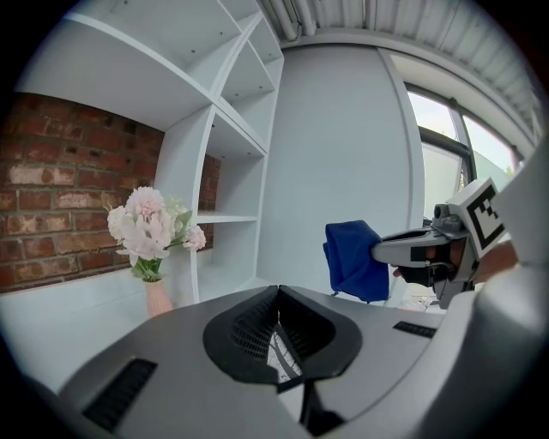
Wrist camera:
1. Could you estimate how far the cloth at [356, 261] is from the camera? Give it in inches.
About 6.4 inches.
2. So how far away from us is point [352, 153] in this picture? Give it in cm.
About 60.4 centimetres.
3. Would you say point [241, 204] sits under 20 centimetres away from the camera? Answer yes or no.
No.
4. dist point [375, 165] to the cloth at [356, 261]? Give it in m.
About 0.685 metres.
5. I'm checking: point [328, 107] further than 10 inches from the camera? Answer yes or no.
Yes.
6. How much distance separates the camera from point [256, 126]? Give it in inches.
About 17.7 inches.
